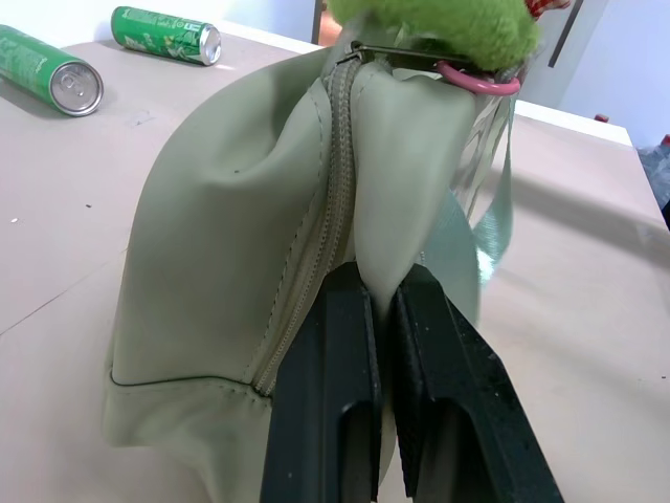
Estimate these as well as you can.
Operator: From the camera's point of view, is pixel (415, 460) or pixel (242, 232) farther away? Answer in a sentence.
Robot: The farther one is pixel (242, 232).
Operator: What is the depth value of pixel (97, 106)? Tell me briefly.
Robot: Looks like 43.6 centimeters.
Operator: Pixel (24, 401) to pixel (313, 197), how far? Tell me briefly.
Robot: 18.2 centimeters
Operator: depth of pixel (50, 390)
Tell me briefly.
Robot: Roughly 19.0 centimeters.
Operator: How far back from the lens is pixel (581, 201)? Tell me briefly.
Robot: 42.7 centimeters or so.
Operator: Is pixel (24, 401) farther from the camera than pixel (313, 197), or is it the other way around? Answer in a sentence.
Robot: It's pixel (24, 401).
Operator: Please determine how far apart pixel (581, 201) and pixel (242, 232) are. Tell me briefly.
Robot: About 43.2 centimeters, straight-line.
